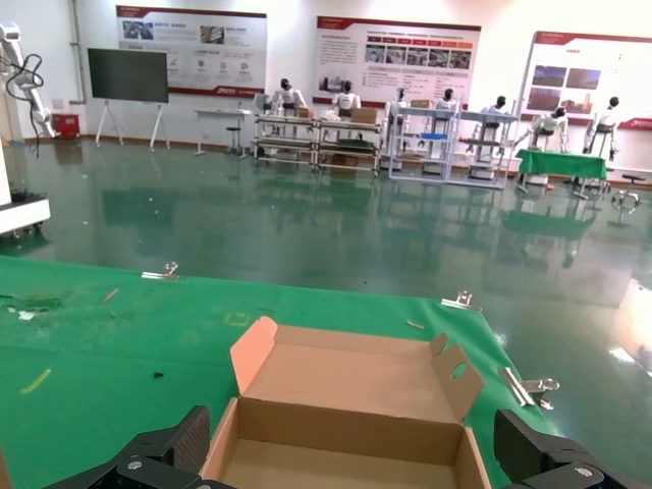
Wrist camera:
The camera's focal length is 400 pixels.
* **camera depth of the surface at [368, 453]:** 42 cm
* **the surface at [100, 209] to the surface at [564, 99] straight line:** 577 cm
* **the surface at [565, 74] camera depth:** 526 cm
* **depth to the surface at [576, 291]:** 250 cm
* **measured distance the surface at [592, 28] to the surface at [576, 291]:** 458 cm
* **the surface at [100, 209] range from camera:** 354 cm
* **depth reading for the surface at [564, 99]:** 533 cm
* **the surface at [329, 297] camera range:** 78 cm
